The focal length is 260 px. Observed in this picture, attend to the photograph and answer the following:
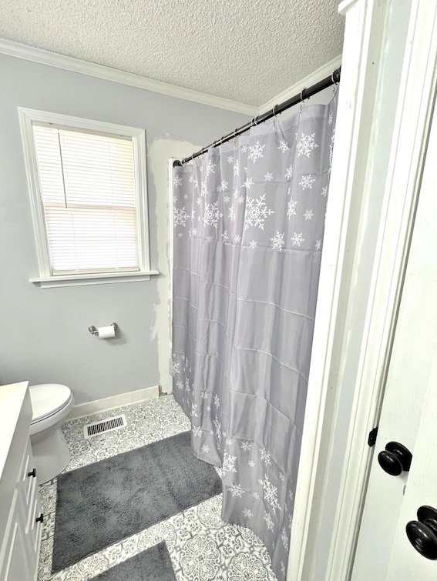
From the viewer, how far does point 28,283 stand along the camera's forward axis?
1.68m

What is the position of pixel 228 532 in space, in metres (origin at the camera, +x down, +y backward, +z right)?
(1.19, -1.28, 0.05)

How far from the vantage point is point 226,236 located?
1.40 m

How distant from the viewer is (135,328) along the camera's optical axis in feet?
6.87

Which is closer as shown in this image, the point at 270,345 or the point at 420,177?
the point at 420,177

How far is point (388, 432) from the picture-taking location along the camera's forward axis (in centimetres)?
60

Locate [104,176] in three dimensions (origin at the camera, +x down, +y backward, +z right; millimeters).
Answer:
(-799, -1802, -804)

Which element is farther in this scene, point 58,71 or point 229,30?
point 58,71

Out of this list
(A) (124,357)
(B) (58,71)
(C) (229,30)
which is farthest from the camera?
(A) (124,357)

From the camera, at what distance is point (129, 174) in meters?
1.87

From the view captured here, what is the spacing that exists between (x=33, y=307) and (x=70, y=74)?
1500 millimetres

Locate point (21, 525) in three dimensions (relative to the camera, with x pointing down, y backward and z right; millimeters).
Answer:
(793, -852, -662)

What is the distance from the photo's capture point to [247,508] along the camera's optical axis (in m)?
1.27

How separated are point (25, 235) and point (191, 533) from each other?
192 cm

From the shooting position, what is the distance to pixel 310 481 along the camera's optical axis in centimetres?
88

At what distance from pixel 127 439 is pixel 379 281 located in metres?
1.91

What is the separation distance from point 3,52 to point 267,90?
163 cm

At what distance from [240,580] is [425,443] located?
1.20m

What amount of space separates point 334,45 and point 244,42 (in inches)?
19.4

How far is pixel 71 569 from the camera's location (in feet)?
3.60

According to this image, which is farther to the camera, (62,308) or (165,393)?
(165,393)

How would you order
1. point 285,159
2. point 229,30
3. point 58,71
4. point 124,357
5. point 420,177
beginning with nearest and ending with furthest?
point 420,177 → point 285,159 → point 229,30 → point 58,71 → point 124,357

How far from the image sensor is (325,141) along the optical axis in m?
0.85
